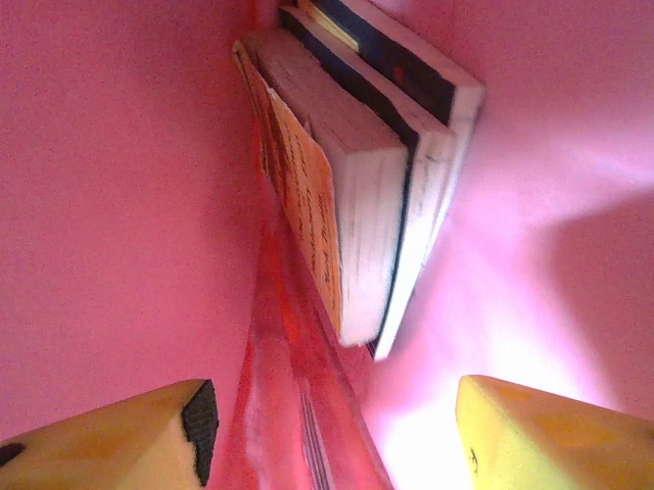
> Give me the depth of pixel [129, 424]. Tell me briefly.
70mm or so.
> What depth does the camera see pixel [187, 418] at? Tell me briefly.
Maybe 78mm.
> Based on this photo, what's the distance between pixel [187, 418] and pixel [142, 439]? Tell me briefly.
Around 14mm, point to point.
> Could you tell me how far apart pixel [563, 431] and pixel [107, 456] really are? Tell me briefly.
About 74mm apart.
> Tell me the distance from the camera to pixel [563, 431]. Tell me briefly.
Around 67mm.
> what depth is pixel [547, 417] at
Tell me briefly.
Somewhere near 70mm.
